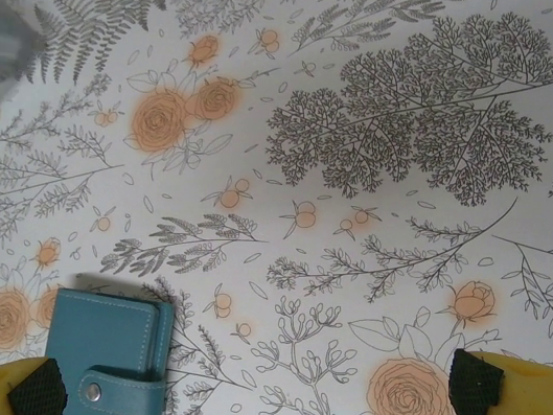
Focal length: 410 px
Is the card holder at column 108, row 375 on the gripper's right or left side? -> The card holder at column 108, row 375? left.
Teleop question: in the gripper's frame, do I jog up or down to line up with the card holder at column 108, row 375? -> You'd move down.
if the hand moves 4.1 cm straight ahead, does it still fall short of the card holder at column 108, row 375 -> yes
